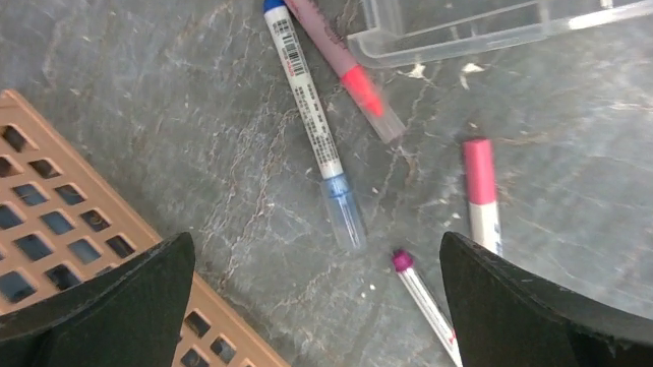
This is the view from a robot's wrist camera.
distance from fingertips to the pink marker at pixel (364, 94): 9cm
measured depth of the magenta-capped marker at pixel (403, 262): 23cm
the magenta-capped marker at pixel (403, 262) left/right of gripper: right
